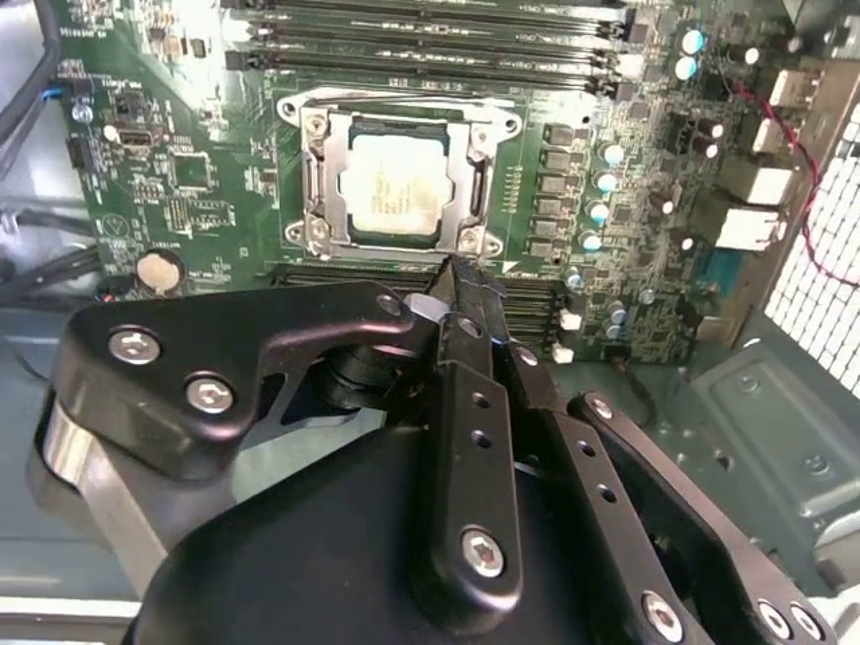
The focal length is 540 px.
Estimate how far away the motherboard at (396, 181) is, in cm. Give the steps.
Actual size ≈ 30.2 cm
Opposite edges: (81, 181), (792, 181)
Size in the image = 792 − 81 = 711 px
Distance = focal length × actual size ÷ size in the image = 540 × 30.2 ÷ 711 = 22.9 cm
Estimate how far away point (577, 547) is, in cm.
7.5
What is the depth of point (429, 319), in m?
0.124
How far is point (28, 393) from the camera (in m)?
0.237
